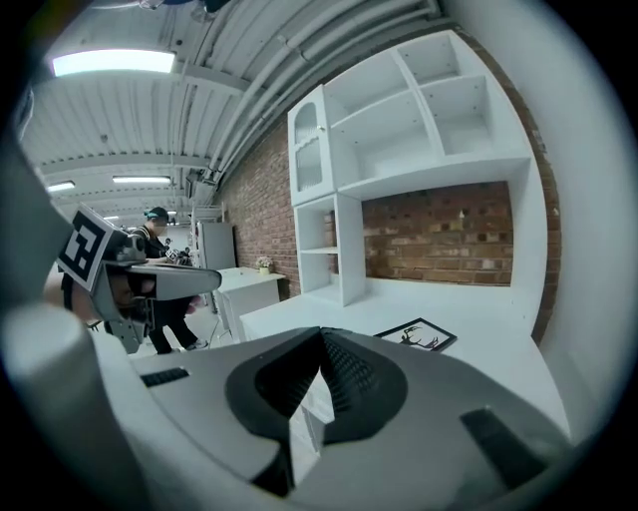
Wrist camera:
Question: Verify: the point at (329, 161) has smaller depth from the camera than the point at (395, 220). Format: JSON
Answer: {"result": true}

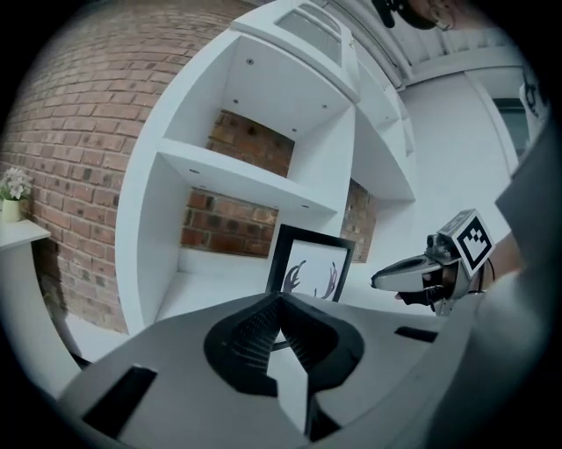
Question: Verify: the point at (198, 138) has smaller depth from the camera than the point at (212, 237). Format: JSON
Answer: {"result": true}

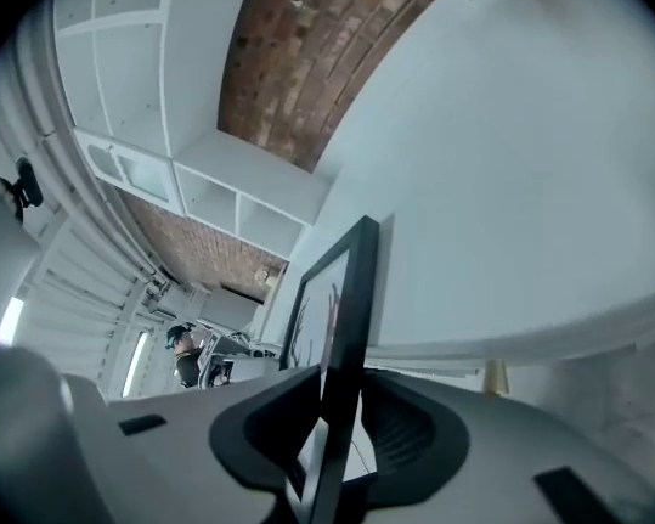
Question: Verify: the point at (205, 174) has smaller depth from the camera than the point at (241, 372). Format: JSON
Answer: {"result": false}

